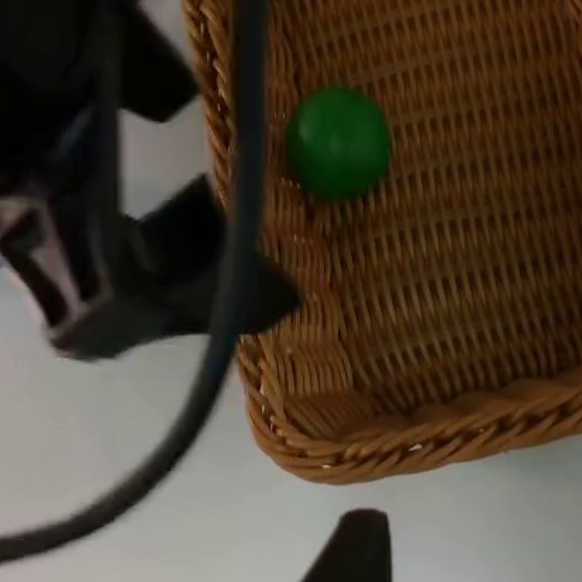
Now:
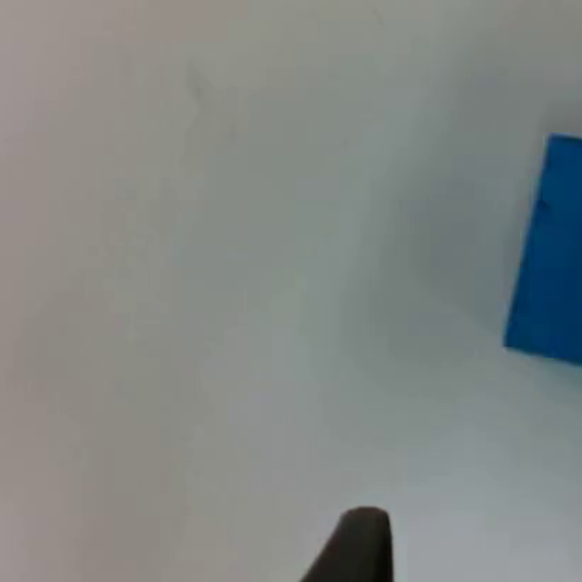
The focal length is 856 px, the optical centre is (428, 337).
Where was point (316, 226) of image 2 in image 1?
out of view
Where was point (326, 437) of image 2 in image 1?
out of view
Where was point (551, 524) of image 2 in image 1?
out of view
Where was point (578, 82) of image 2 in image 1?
out of view
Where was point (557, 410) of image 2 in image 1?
out of view
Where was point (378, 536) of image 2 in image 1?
on the gripper
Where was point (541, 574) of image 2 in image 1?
out of view
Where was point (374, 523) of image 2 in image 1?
on the gripper
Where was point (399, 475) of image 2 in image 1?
out of view
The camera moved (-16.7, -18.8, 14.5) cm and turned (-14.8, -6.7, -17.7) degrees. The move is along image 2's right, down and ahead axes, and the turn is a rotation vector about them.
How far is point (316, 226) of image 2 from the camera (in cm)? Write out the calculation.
Same point in image 1: out of view, so can't triangulate
Estimated depth ≈ 24.5 cm
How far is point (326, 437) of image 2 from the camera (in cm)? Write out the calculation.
Same point in image 1: out of view, so can't triangulate
Estimated depth ≈ 24.0 cm
